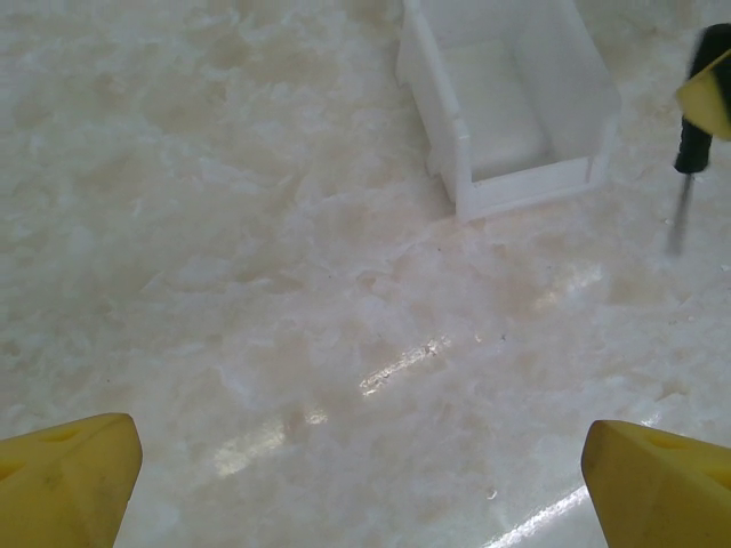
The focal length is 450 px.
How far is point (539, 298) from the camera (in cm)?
34.9
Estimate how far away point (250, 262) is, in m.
0.348
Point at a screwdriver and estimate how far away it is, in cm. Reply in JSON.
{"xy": [689, 148], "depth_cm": 23.9}
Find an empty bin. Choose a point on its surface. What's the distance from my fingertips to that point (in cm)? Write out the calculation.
Where the fingertips would meet: at (361, 441), depth ≈ 9.4 cm
Empty bin: at (457, 148), depth ≈ 29.9 cm
Forward = object depth − fingertip depth = 29.9 − 9.4 = 20.5 cm
Right of the fingertips ≈ 6.5 cm
Down from the fingertips ≈ -12.0 cm
Straight-line distance = √(forward² + right² + down²) = √(20.5² + 6.5² + (-12.0)²) = 24.6 cm
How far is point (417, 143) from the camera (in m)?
0.380
